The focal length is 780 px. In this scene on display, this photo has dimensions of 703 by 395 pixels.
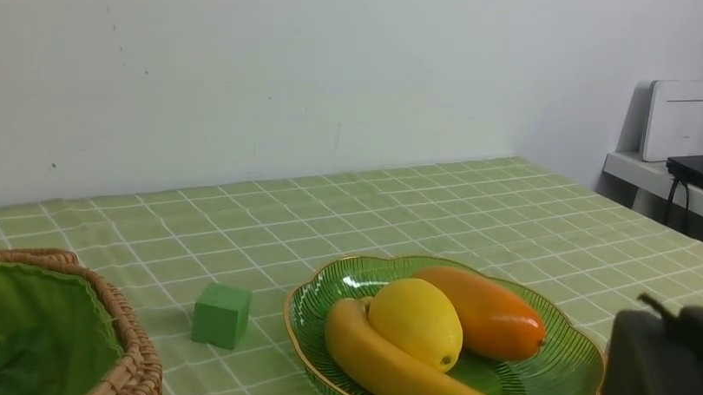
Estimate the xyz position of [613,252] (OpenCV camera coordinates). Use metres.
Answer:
(0.281, 0.059, 0.843)

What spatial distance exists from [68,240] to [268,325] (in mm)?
205

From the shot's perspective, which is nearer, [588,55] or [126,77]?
[126,77]

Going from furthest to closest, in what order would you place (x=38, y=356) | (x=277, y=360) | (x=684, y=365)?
(x=277, y=360) → (x=38, y=356) → (x=684, y=365)

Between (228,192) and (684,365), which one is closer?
(684,365)

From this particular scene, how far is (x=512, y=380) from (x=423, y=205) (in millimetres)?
321

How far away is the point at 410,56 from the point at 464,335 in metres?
0.405

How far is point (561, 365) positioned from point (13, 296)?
0.389 metres

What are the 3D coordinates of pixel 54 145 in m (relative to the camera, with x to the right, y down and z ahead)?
(-0.278, -0.049, 0.740)

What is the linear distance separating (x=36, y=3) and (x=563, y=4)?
63.7cm

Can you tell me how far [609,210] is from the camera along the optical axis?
96.1 cm

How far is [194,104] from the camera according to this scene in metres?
0.790

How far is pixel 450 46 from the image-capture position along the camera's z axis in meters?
0.928

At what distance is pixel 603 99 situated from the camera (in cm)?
112.3

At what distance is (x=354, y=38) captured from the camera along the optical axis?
852 millimetres

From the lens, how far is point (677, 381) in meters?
0.091

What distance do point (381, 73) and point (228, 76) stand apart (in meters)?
0.187

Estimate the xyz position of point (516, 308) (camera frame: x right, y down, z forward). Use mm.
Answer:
(126, 85, 601)

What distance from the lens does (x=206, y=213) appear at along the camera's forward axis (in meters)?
0.777

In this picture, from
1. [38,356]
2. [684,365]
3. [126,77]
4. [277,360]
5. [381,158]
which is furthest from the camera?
[381,158]

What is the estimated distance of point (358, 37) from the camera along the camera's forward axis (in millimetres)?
855

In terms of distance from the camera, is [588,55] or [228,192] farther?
[588,55]

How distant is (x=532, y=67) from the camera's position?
1.017m
